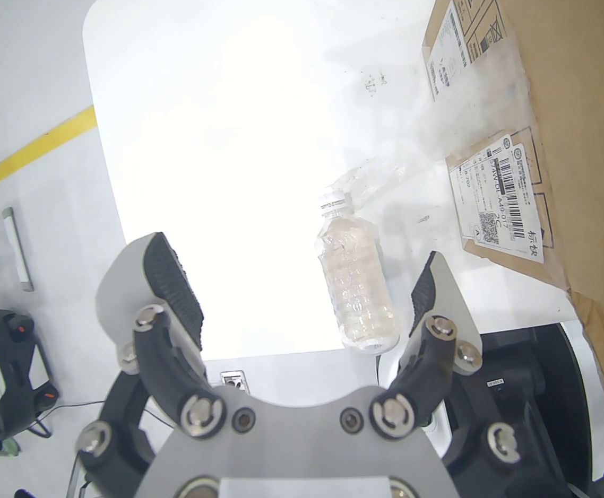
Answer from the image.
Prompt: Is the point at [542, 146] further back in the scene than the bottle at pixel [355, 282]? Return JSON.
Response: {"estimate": false}

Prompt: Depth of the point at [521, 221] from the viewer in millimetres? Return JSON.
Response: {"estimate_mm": 164}

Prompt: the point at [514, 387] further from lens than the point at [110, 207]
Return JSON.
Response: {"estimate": false}

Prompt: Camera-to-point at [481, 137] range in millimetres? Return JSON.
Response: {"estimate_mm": 180}

